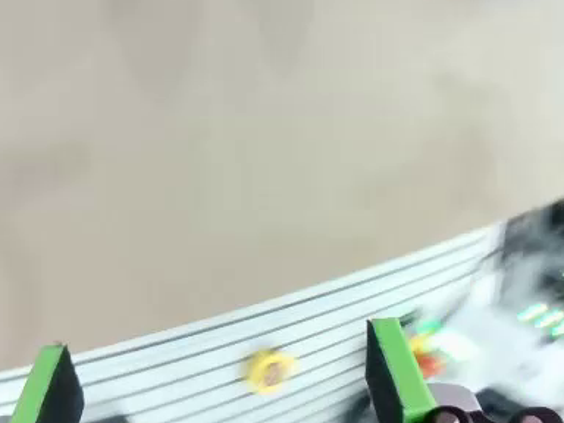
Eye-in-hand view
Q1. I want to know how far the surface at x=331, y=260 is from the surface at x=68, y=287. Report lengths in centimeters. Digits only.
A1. 25.7

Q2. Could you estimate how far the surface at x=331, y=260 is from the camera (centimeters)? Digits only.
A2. 52.0

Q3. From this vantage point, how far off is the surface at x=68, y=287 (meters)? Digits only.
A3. 0.359

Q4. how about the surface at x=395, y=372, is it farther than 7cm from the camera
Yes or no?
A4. yes

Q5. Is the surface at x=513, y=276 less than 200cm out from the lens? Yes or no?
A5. no

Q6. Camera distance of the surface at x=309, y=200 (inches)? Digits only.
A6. 18.9

